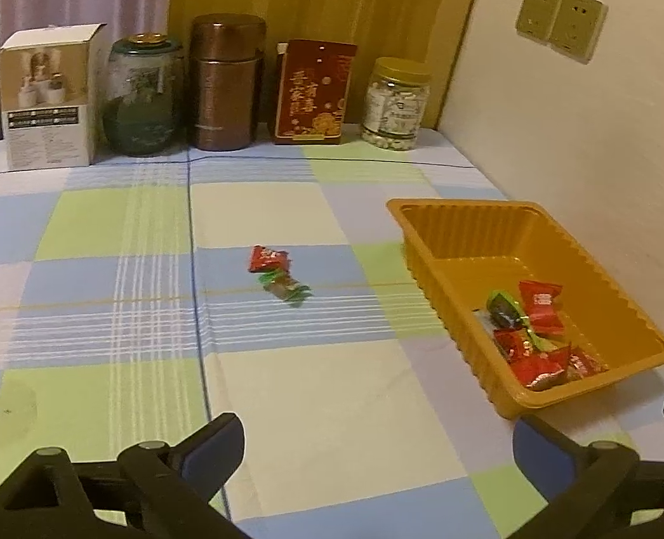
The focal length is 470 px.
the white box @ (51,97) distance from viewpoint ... 518 millimetres
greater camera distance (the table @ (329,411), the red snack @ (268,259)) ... The red snack
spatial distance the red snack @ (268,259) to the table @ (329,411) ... 176 millimetres
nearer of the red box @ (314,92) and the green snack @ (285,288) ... The green snack
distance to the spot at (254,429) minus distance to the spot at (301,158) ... -361 millimetres
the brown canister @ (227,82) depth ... 619 millimetres
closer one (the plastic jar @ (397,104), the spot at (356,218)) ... The spot at (356,218)
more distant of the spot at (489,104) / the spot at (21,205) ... The spot at (489,104)
